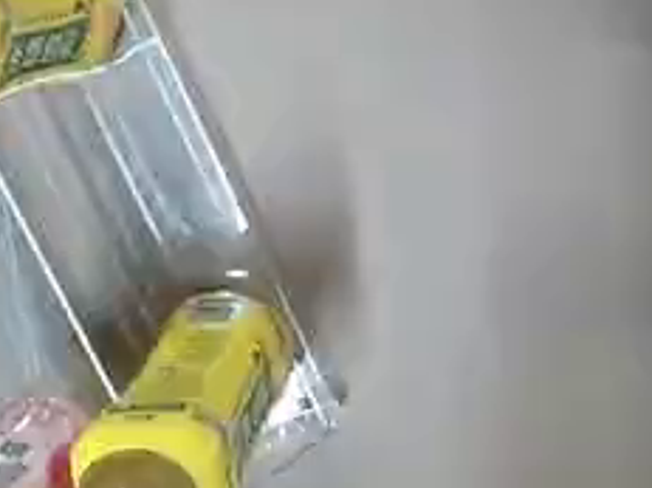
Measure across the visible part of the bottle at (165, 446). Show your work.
True size ≈ 6.2 cm
Edges: (93, 420), (241, 475)
Size in pixels = √((241 − 93)² + (475 − 420)²) = 158 px
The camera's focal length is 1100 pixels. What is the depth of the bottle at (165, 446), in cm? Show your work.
Depth = focal length × true size / size in pixels = 1100 × 6.2 / 158 = 43.2 cm
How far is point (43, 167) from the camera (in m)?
0.57
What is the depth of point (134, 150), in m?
0.56
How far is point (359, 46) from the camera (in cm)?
53.8
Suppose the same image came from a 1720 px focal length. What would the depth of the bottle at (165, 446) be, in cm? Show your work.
Depth = focal length × true size / size in pixels = 1720 × 6.2 / 158 = 67.5 cm
